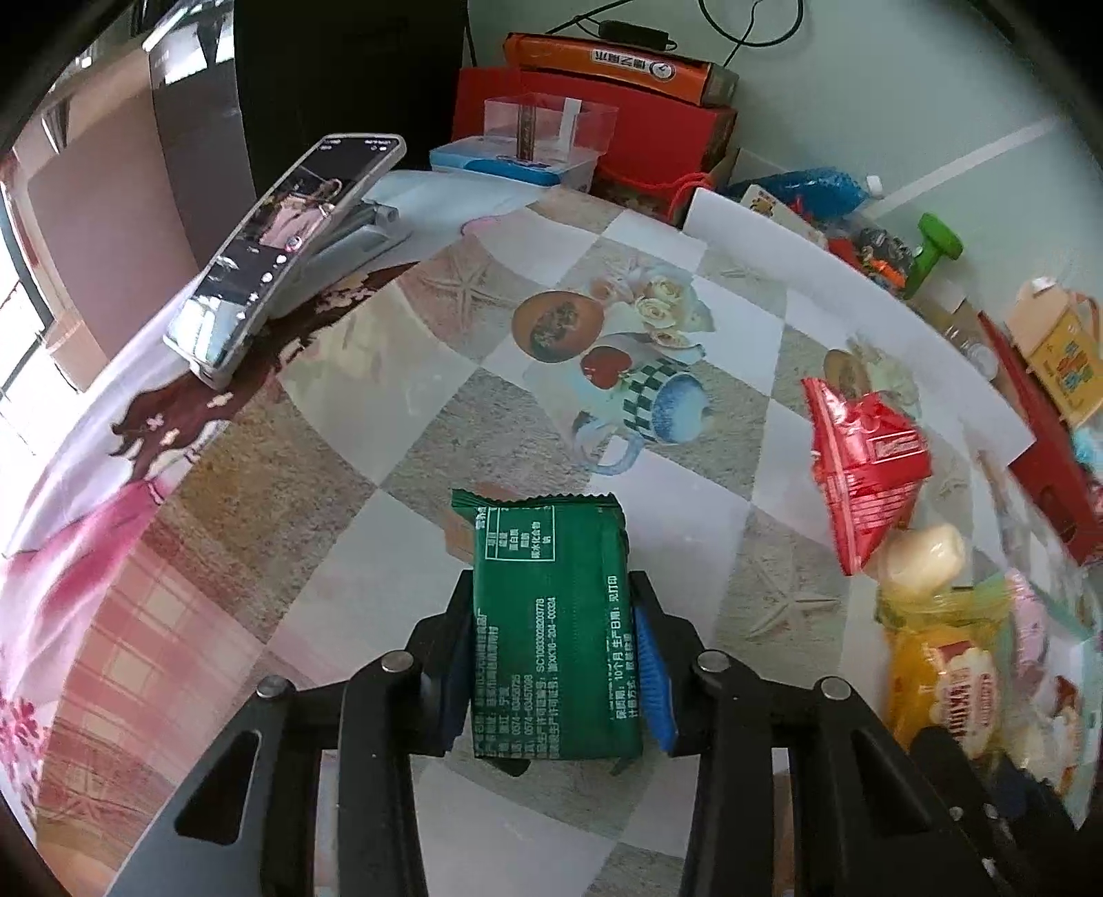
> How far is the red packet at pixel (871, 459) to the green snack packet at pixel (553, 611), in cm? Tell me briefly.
About 12.6 cm apart.
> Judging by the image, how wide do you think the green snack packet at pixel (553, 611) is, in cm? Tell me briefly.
Roughly 3.9 cm.
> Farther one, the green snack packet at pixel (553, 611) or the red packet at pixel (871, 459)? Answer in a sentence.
The more distant is the red packet.
